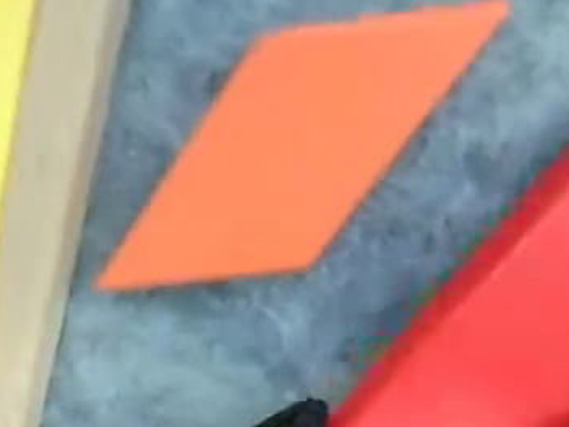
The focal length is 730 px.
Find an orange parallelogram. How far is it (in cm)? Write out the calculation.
Position in the image: (302, 145)
Edges: (224, 84), (365, 194)
Apparent size = sqrt((365 - 224)**2 + (194 - 84)**2) = 179 px
True size ~ 2.5 cm
Depth = focal length * true size / apparent size = 730 * 2.5 / 179 = 10.2 cm
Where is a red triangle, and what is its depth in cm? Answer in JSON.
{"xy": [529, 366], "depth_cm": 11.7}
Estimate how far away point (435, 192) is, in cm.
11.7
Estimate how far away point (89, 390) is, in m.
0.13
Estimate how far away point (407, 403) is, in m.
0.12
